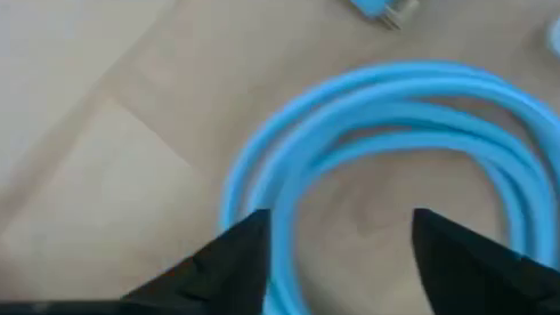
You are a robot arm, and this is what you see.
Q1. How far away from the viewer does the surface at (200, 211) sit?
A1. About 15.8 cm.

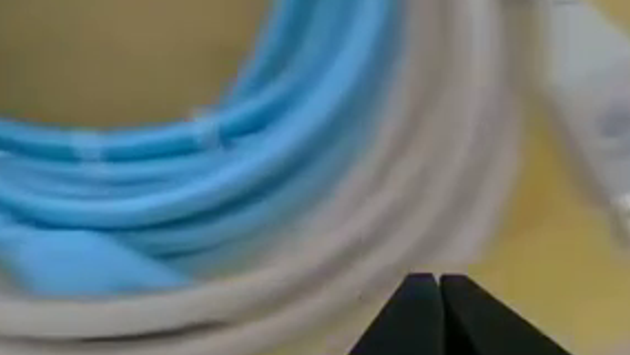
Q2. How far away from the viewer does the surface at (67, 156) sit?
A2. About 16.0 cm.

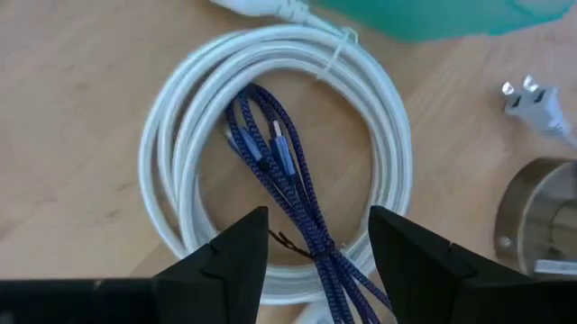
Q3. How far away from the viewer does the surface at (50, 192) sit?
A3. About 11.5 cm.

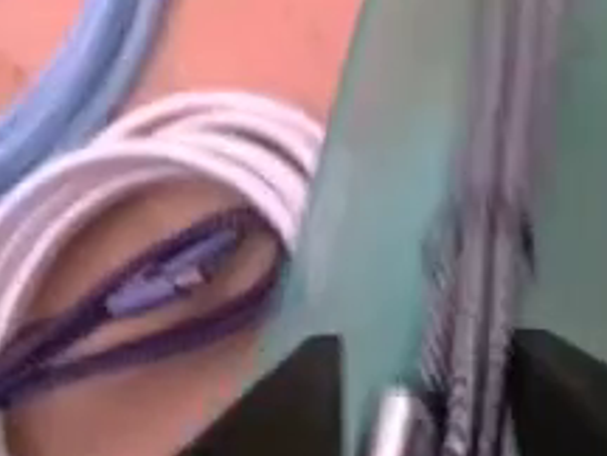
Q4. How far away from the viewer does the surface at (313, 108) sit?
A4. About 23.6 cm.

